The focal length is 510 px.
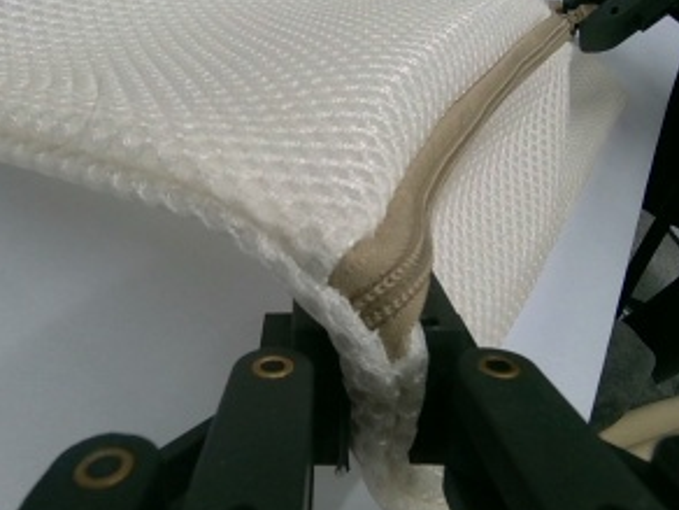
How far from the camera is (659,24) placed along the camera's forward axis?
1.258 ft

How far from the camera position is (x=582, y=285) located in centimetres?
18.8

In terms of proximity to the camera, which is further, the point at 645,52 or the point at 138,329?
the point at 645,52

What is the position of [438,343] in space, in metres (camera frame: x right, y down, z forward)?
(0.015, 0.014, 0.079)

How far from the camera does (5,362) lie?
3.82 inches

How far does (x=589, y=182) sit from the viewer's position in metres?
0.227

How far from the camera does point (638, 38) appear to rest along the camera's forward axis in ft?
1.146

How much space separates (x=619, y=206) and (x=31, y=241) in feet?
0.744

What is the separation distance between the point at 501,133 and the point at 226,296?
4.69 inches

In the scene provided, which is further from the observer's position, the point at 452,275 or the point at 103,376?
the point at 452,275

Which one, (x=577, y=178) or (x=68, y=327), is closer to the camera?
(x=68, y=327)

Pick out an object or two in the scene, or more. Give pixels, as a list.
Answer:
- zipper (445,164)

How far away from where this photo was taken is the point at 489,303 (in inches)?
5.68

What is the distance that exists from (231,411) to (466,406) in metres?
0.030

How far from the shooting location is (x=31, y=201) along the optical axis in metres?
0.117

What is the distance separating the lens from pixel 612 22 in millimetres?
204

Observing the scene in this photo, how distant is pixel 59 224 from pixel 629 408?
27.9 centimetres

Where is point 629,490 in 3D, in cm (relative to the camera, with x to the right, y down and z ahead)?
(2.7, 2.2, 5.0)
